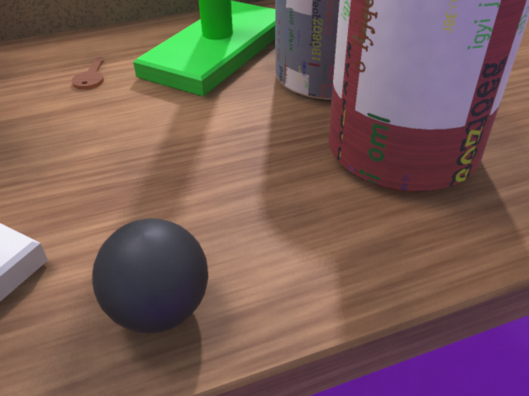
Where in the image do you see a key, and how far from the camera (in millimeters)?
[89, 77], 351 millimeters

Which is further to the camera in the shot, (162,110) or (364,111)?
(162,110)

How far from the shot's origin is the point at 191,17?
43.3cm

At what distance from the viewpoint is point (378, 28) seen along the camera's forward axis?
0.683ft

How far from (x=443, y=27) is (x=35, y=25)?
0.33 metres

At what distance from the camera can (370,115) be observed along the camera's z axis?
23.4cm

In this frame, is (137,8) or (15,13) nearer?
(15,13)

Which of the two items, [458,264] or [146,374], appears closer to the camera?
[146,374]

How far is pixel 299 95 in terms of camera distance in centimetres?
33.1

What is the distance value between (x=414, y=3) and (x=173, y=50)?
0.658 feet

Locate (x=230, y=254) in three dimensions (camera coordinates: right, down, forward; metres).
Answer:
(-0.015, 0.025, 0.229)

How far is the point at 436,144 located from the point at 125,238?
0.14 m

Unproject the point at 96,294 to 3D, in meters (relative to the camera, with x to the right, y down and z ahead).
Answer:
(-0.060, 0.035, 0.183)

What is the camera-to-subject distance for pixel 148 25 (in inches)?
16.65

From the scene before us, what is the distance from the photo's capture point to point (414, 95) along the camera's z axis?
218 mm

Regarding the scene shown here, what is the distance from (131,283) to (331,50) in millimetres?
191

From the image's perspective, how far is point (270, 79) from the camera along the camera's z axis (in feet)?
1.15

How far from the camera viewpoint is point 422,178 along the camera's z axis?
24.6 centimetres
